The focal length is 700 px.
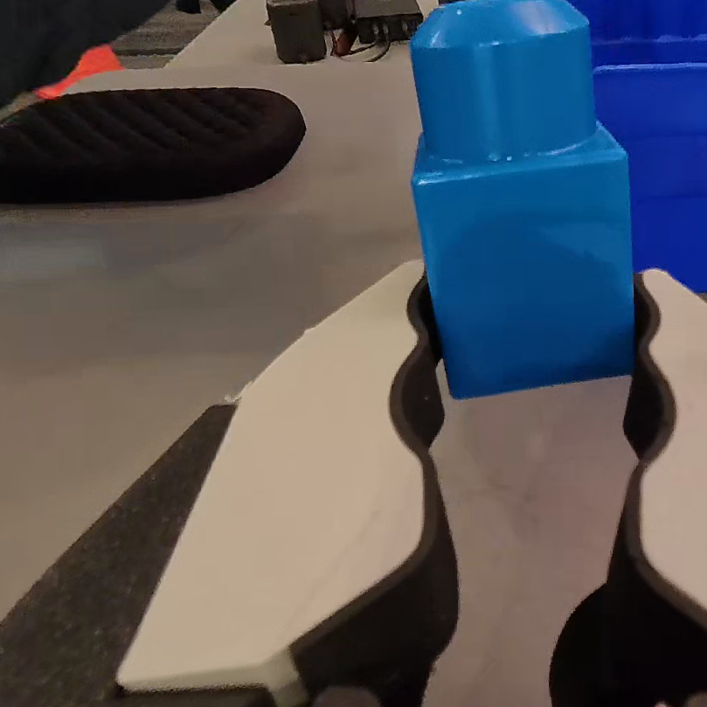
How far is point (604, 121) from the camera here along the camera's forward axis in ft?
0.738

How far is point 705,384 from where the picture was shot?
0.087 m

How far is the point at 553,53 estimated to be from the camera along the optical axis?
0.092 meters

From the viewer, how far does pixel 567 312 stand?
10.8 cm

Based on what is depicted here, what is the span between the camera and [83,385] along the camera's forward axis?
0.304 meters

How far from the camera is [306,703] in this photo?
67mm

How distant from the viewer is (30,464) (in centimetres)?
27.5
